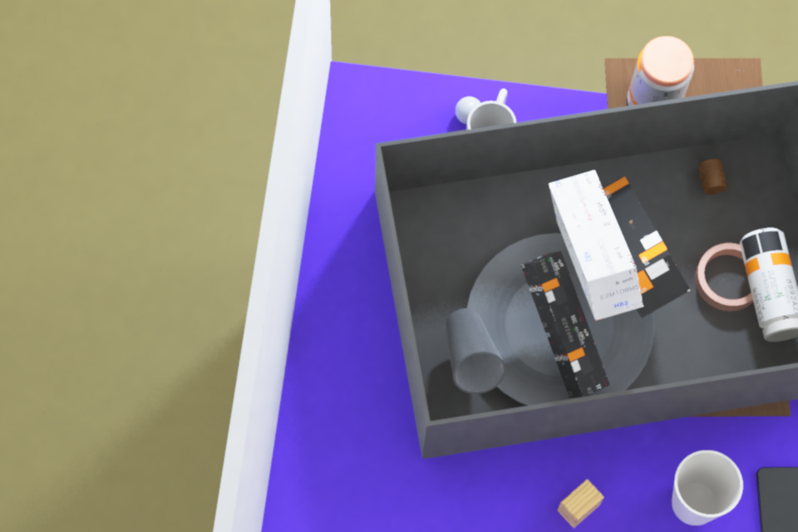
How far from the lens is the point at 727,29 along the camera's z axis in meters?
3.782

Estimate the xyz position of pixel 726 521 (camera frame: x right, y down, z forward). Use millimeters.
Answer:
(442, 345, 2599)

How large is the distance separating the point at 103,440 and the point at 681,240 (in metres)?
1.242

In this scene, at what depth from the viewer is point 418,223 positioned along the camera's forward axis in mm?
2735

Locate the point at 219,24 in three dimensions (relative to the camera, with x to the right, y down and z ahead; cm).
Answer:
(-35.2, -47.3, 376.3)

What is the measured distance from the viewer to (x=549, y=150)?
8.875 ft

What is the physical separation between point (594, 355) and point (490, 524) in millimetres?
268

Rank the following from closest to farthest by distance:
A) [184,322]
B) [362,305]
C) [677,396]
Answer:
[677,396] → [362,305] → [184,322]

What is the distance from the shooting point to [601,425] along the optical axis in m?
2.610

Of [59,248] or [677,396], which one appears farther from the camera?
[59,248]

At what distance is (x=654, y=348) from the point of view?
8.784ft

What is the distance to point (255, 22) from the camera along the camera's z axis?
12.358 ft

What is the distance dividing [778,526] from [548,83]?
4.470ft

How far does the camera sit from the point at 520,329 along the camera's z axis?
267.9cm

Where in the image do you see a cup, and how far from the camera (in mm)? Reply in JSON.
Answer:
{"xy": [473, 353], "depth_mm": 2534}

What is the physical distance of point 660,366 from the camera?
2.668m

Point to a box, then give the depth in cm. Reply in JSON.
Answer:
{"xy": [565, 324], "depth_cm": 258.9}

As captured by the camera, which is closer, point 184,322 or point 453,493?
point 453,493

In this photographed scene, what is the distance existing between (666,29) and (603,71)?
158mm
